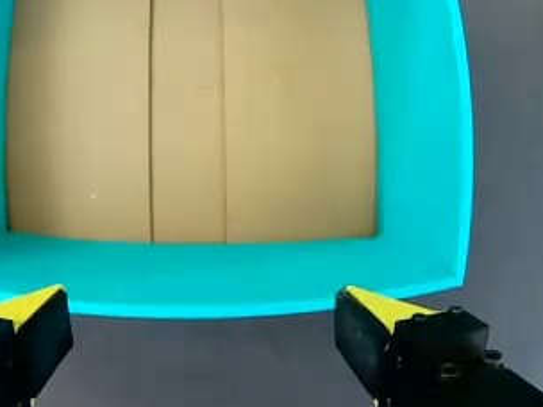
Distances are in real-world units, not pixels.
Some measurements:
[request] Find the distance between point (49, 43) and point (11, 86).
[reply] Roughly 5.6 cm
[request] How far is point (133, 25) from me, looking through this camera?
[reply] Roughly 29.2 cm
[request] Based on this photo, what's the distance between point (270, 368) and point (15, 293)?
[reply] Roughly 26.8 cm
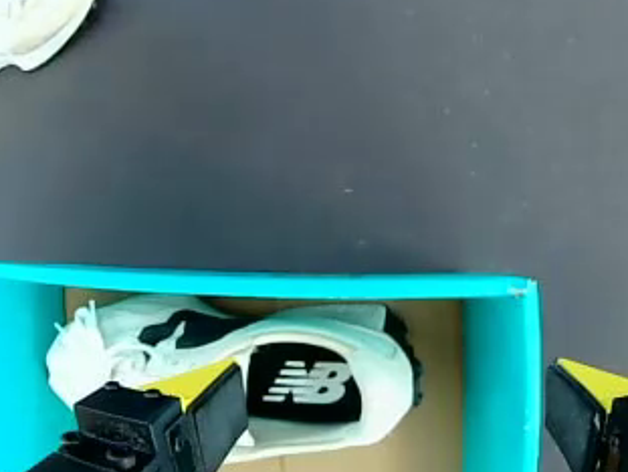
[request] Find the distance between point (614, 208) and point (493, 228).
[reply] Roughly 11.8 cm
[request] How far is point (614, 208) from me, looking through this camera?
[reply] Roughly 30.2 cm
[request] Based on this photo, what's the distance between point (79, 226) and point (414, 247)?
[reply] Roughly 30.7 cm
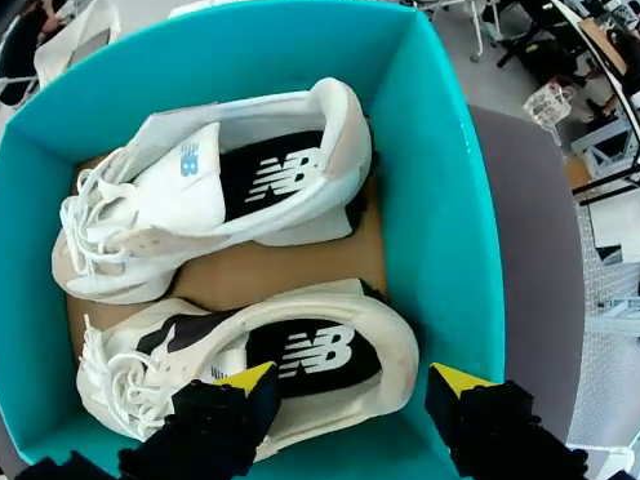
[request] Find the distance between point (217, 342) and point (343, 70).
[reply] Roughly 20.5 cm
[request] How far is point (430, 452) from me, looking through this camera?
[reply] Roughly 13.1 cm
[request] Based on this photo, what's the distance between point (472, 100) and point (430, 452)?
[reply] Roughly 163.5 cm
